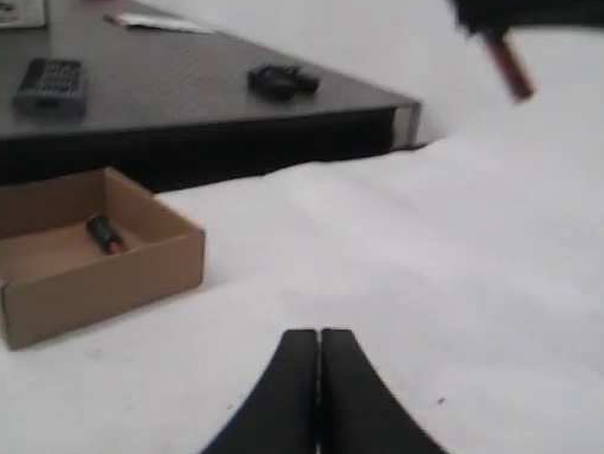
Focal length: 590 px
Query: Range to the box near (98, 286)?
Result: The box near (98, 286) lies at roughly 40.4 cm from the camera.
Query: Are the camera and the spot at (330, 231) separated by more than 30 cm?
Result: yes
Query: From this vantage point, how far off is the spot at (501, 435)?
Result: Relative to the camera, the spot at (501, 435) sits at a depth of 36.7 cm.
